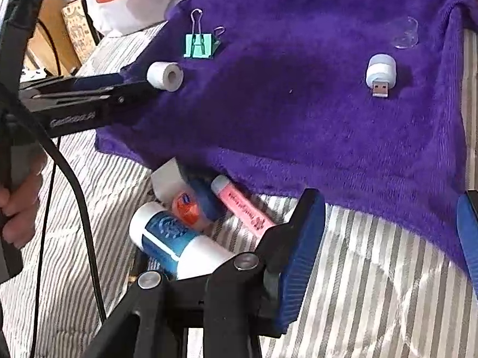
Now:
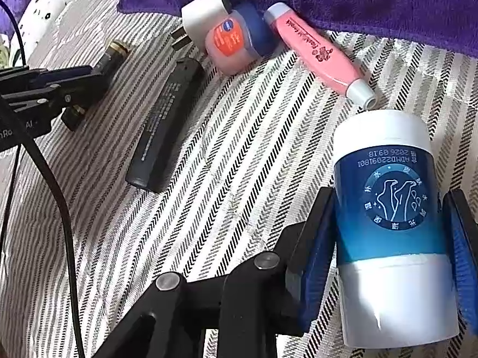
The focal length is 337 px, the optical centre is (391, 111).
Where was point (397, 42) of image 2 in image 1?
hidden
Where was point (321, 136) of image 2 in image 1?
hidden
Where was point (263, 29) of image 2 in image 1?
[212, 198]
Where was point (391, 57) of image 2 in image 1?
hidden
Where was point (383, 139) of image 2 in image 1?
hidden
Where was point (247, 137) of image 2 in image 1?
hidden
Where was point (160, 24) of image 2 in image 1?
[134, 174]
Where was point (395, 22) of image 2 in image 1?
hidden
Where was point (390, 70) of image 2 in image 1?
hidden
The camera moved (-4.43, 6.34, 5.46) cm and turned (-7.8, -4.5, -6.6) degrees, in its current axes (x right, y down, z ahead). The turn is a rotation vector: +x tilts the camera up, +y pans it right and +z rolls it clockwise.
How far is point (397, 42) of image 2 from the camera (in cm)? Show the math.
In image 1: hidden, so can't triangulate
Depth by eye: about 17.2 cm
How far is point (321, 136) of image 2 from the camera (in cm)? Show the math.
In image 1: hidden, so can't triangulate
Depth by eye: about 14.7 cm
